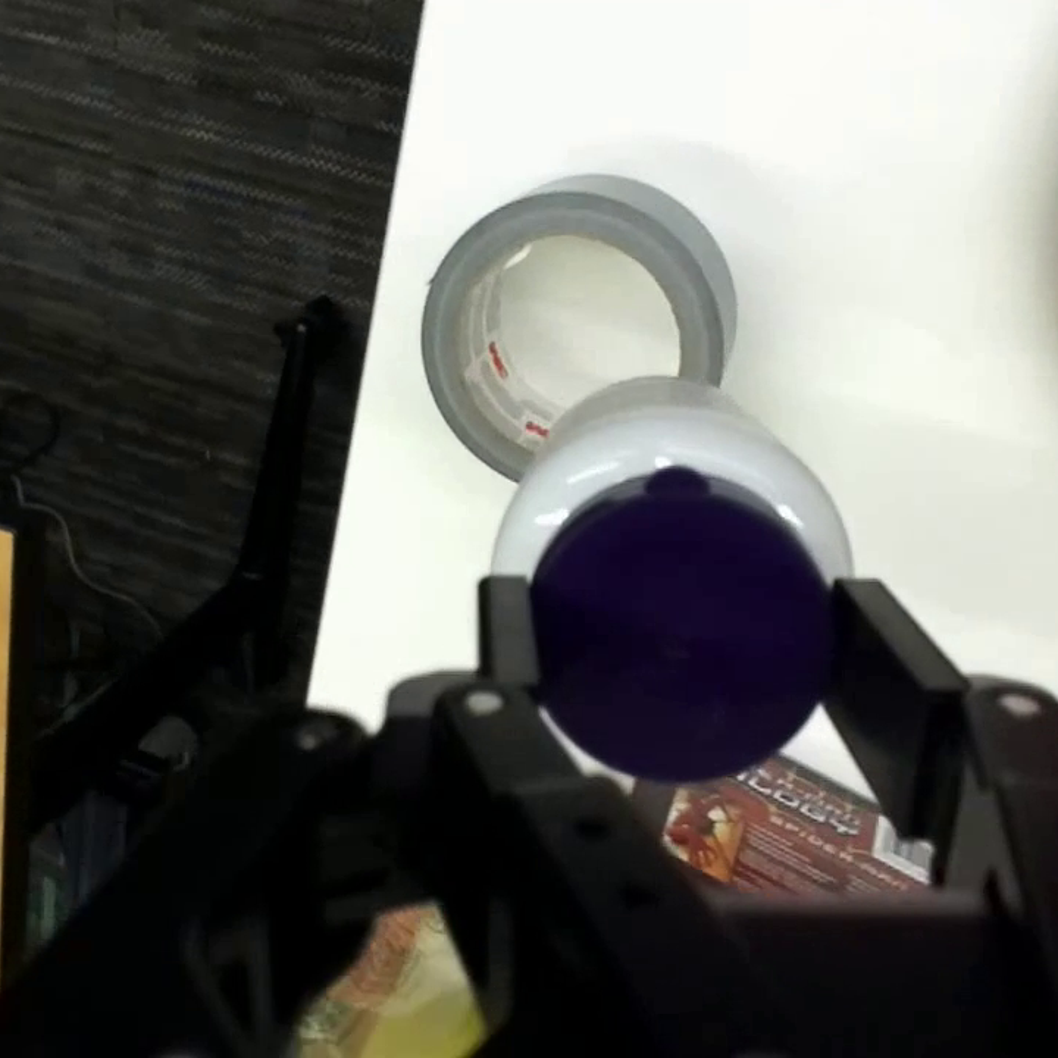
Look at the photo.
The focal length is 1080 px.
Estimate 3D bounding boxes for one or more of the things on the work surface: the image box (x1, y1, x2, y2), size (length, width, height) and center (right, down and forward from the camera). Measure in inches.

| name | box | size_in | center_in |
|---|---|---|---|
| gray duct tape roll | [423, 175, 736, 479] | [4.1, 3.1, 2.1] | [0.7, -3.1, 14.8] |

